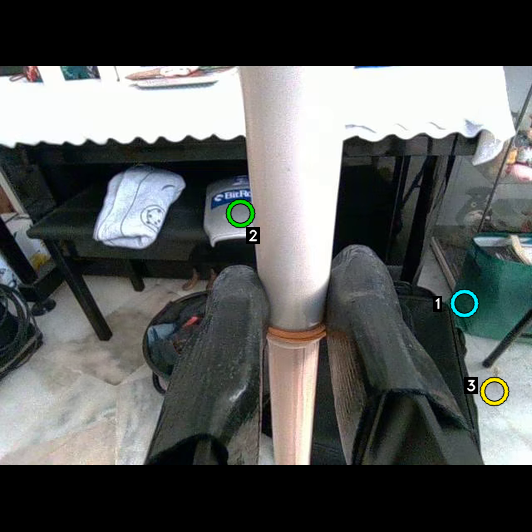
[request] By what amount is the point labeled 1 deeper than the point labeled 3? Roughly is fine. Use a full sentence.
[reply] The range offset of the point labeled 1 beyond the point labeled 3 is 15 centimetres.
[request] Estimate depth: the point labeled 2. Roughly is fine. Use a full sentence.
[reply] The point labeled 2 sits 76 centimetres from the camera.
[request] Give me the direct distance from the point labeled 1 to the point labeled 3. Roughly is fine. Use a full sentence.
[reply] Measured in 3D, the distance from the point labeled 1 to the point labeled 3 is 27 centimetres.
